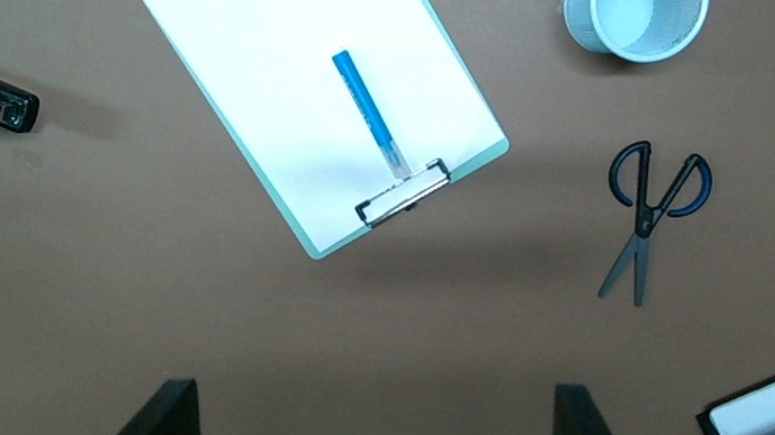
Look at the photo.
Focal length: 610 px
Compute the distance along the gripper's forward axis from the finger tips to the blue marker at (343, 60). (Unit: centimeters) A rough figure will do. Number only.
=> 40
Give me the in-plane correction for aiming the gripper at the blue marker. (Unit: centimeters) A rough figure will do.
=> left: 6 / up: 12
